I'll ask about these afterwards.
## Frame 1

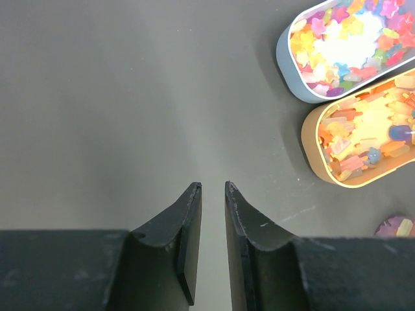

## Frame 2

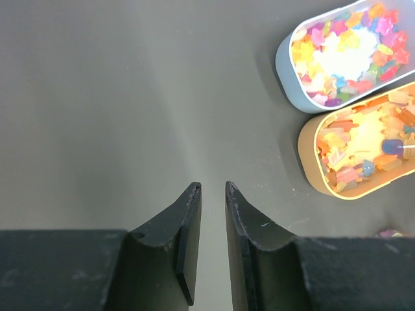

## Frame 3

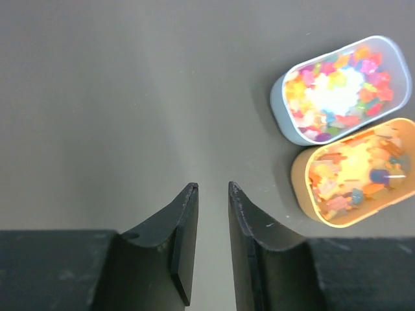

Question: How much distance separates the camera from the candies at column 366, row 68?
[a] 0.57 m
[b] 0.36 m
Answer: [b] 0.36 m

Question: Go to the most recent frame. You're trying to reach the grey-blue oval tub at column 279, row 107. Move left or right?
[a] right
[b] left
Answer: [a] right

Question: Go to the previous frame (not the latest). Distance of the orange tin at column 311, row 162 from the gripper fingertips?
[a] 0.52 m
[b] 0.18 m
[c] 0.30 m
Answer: [b] 0.18 m

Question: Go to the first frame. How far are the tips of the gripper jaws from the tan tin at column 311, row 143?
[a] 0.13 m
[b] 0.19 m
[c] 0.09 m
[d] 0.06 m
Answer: [b] 0.19 m

